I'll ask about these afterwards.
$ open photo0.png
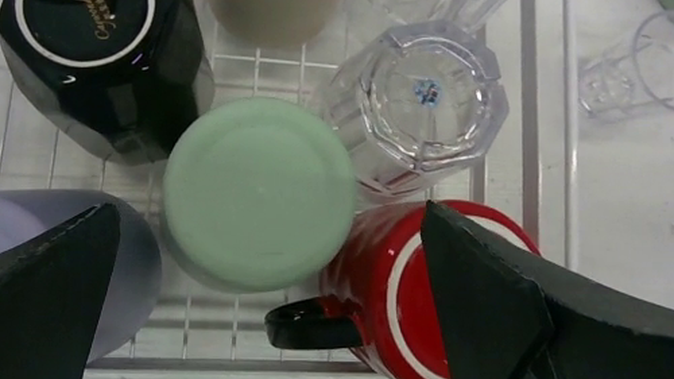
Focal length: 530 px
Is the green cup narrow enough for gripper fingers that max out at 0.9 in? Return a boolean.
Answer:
False
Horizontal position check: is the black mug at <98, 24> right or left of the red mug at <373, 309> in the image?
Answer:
Left.
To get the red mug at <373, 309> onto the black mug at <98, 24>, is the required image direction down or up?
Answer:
Up.
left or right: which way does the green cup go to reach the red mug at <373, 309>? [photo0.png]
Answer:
Right.
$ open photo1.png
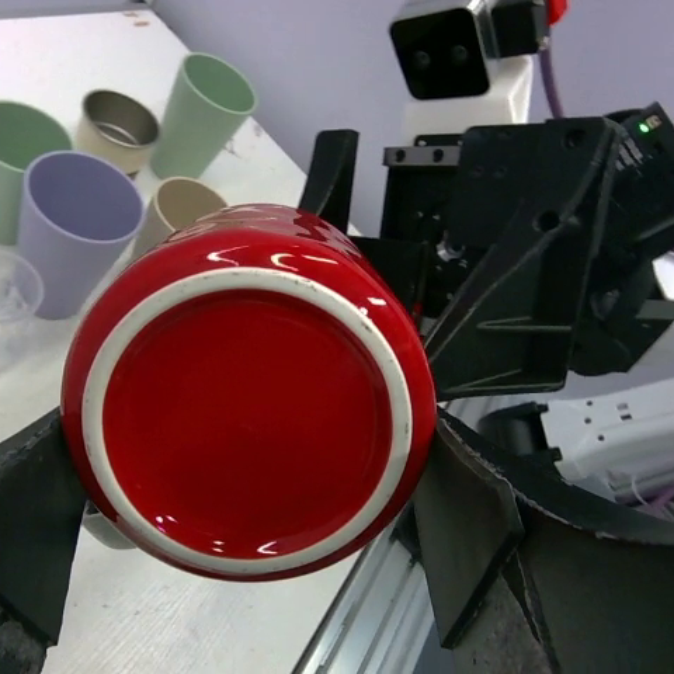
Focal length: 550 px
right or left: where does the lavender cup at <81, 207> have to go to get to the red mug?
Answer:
Right.
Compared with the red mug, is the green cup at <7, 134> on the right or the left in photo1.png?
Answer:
Left.
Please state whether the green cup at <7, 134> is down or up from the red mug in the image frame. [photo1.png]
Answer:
Up.
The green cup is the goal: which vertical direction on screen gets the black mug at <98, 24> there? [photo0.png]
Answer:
Down.
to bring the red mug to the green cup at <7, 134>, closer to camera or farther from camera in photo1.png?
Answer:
Farther.
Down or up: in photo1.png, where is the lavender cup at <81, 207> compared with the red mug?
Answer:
Up.
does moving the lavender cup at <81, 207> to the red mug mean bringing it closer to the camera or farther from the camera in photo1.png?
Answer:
Closer.
